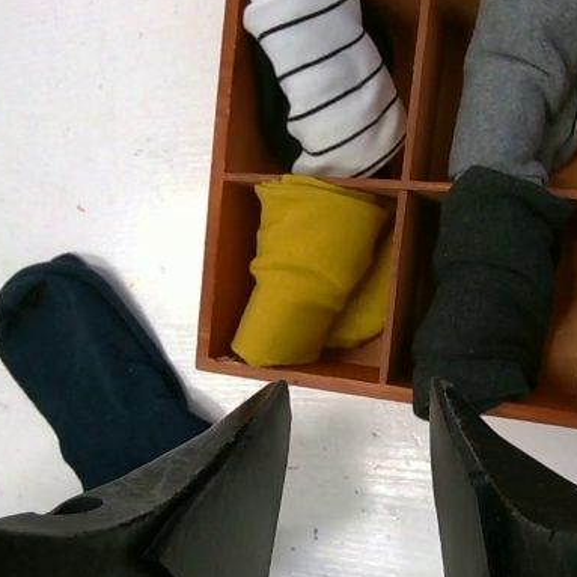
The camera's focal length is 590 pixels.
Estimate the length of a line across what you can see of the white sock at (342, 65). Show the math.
True size ≈ 4.3 cm
Edge pixels: (282, 85), (379, 53)
Apparent size = √((379 − 282)² + (85 − 53)²) = 102 px
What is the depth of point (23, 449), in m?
0.36
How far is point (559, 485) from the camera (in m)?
0.08
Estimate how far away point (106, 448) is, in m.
0.33
